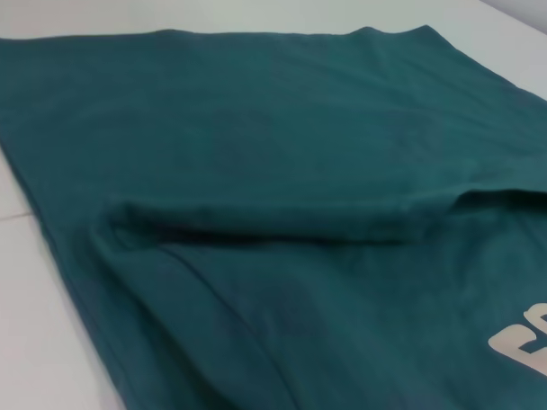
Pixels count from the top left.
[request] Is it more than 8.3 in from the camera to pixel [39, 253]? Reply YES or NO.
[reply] YES
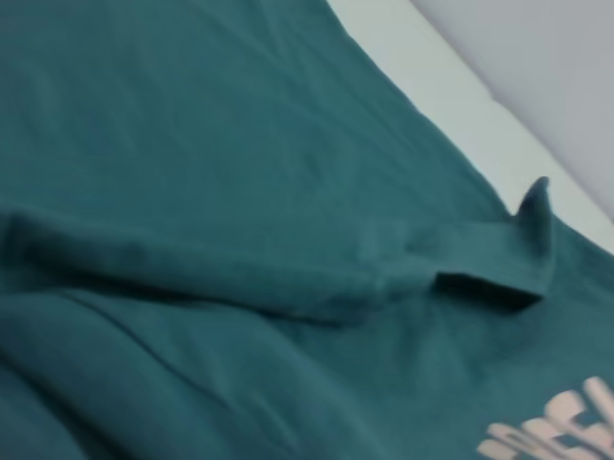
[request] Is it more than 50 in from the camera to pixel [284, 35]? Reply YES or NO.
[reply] NO
